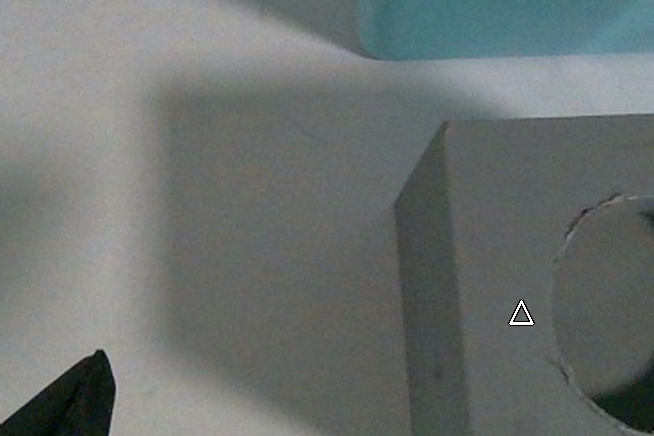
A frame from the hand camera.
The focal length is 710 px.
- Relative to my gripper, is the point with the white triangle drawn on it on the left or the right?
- Compared with the jaws, the point with the white triangle drawn on it is off to the right.
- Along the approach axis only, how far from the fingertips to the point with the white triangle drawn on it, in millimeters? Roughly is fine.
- Along the gripper's pointing direction, the point with the white triangle drawn on it lies ahead of the fingertips by 41 mm.
